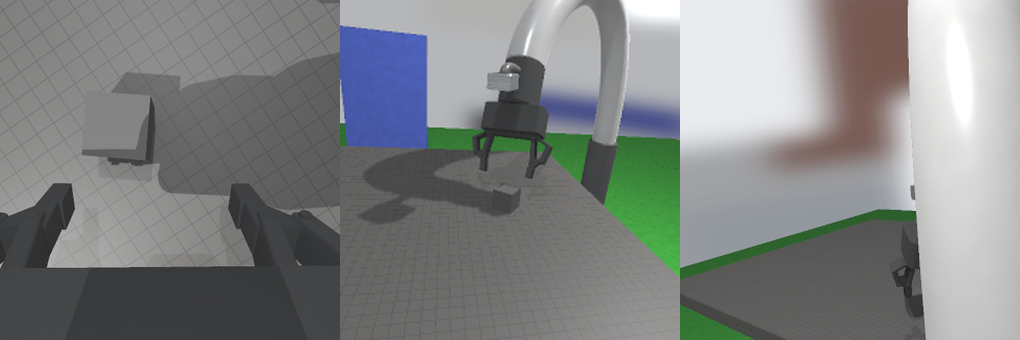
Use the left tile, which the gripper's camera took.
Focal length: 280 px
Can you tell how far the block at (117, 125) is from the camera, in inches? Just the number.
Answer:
5.9
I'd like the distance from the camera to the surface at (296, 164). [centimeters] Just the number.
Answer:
18.4
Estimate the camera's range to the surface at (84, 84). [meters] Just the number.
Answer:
0.183
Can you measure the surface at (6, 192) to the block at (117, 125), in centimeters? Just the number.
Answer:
9.6
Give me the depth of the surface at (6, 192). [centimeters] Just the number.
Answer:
18.6
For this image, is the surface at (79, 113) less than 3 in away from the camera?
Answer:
No
